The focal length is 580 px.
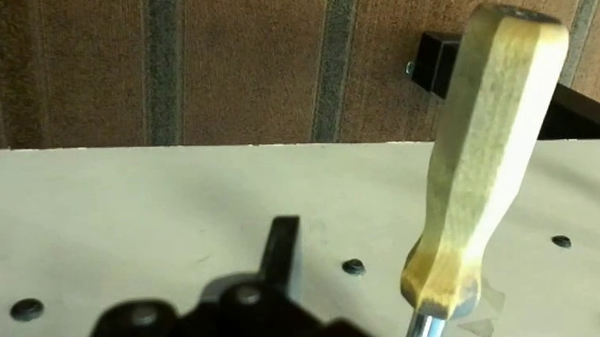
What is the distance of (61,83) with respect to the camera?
3.142ft

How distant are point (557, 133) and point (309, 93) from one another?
46.6cm

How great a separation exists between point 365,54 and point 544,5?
44.6 cm

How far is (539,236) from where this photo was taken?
16.28 inches

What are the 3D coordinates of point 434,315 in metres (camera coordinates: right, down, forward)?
(0.056, 0.061, 0.236)

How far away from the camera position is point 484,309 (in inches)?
12.95

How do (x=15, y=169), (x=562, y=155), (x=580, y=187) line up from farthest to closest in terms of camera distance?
(x=562, y=155) > (x=580, y=187) > (x=15, y=169)

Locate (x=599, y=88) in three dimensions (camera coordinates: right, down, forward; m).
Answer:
(0.759, -0.203, 1.422)

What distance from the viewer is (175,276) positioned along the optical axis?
315 mm

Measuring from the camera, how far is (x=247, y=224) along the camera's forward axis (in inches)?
14.69

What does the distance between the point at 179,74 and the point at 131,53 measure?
0.085 m

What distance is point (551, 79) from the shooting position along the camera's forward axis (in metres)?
0.190

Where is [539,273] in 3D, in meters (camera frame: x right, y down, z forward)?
(0.157, 0.069, 0.371)

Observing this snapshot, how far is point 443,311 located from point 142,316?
0.509 feet

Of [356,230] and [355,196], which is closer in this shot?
[356,230]

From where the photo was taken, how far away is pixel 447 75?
3.598ft

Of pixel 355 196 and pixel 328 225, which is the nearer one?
pixel 328 225

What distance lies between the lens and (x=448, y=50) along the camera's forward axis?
1094mm

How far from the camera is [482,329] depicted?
31.3 cm

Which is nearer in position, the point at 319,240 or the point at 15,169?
the point at 319,240

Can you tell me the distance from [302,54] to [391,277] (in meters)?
0.789

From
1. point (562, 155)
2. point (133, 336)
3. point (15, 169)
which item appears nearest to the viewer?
point (133, 336)

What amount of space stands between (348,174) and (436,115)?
84.7cm
